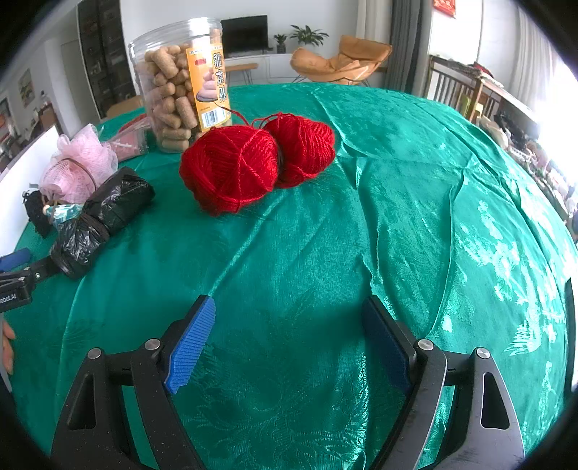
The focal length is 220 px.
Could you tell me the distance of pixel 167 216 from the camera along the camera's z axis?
150 mm

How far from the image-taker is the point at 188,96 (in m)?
0.172

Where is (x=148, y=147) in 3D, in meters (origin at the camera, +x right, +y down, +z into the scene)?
(-0.169, -0.115, 0.220)

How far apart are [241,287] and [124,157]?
0.768ft

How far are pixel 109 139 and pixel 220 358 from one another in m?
0.425

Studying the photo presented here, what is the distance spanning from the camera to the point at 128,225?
14.6 centimetres

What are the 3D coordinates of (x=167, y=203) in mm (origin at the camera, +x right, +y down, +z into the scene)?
(-95, -30, 160)

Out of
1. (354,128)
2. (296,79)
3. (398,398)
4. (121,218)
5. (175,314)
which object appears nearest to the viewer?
(398,398)

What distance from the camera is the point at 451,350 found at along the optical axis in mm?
86

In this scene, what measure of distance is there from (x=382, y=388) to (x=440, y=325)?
0.049 m

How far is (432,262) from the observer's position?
0.121 meters

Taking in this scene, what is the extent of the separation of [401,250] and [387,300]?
0.123 ft

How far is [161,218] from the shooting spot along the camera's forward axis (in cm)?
14.9

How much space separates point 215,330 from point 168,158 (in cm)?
19.1

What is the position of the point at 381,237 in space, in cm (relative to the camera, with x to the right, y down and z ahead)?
(6.1, -0.2, 13.4)

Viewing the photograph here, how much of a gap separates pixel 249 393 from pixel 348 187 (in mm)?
152

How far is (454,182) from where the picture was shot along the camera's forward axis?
0.572 ft

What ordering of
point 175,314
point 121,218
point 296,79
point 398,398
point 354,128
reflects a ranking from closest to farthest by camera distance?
point 398,398 → point 175,314 → point 121,218 → point 354,128 → point 296,79

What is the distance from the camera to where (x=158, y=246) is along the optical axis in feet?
0.437

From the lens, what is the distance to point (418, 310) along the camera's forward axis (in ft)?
0.337

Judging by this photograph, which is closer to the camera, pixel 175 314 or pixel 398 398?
pixel 398 398

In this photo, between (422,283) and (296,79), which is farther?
(296,79)

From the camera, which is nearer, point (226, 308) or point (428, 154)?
point (226, 308)
